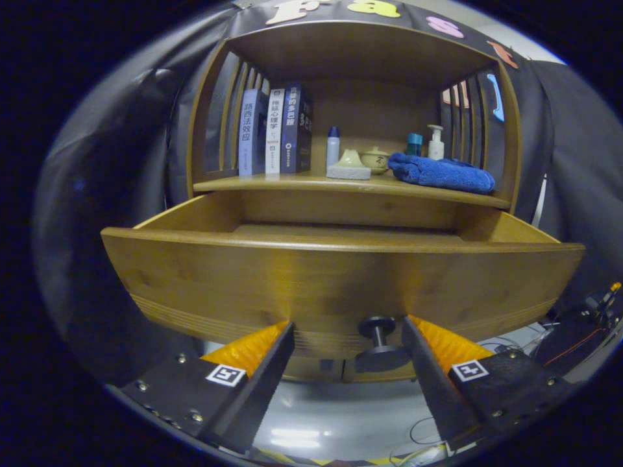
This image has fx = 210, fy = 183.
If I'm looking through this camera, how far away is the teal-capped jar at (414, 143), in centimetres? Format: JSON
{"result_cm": 46.0}

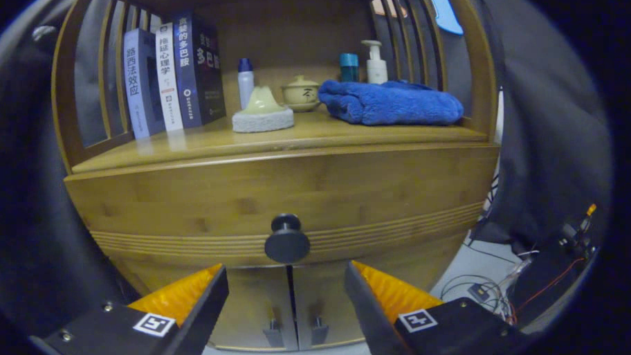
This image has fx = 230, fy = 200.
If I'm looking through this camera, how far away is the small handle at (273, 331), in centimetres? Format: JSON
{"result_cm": 29.4}

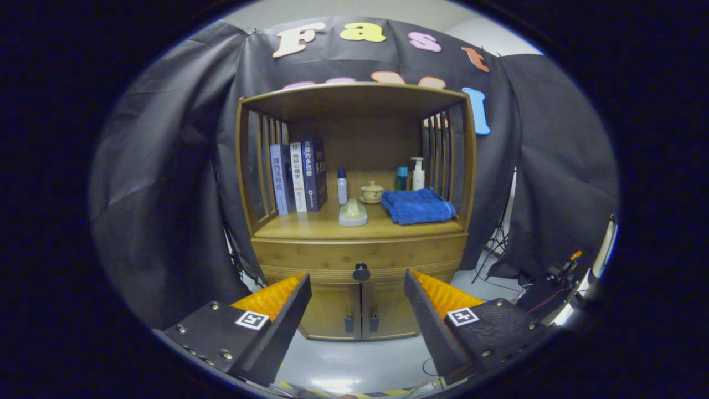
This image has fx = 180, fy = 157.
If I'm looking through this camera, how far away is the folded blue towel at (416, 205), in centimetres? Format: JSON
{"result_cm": 44.8}

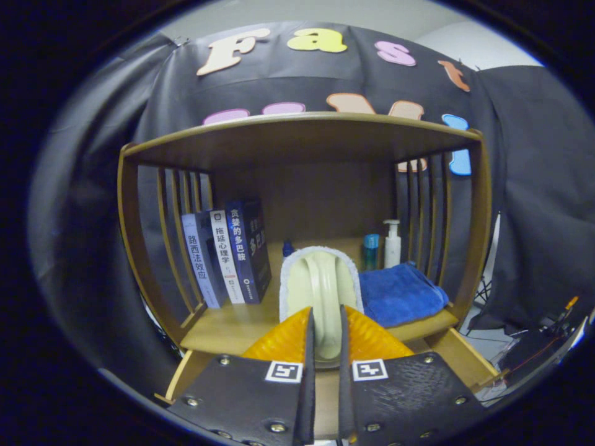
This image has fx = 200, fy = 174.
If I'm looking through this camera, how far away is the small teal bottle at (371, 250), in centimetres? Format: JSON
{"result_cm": 49.6}

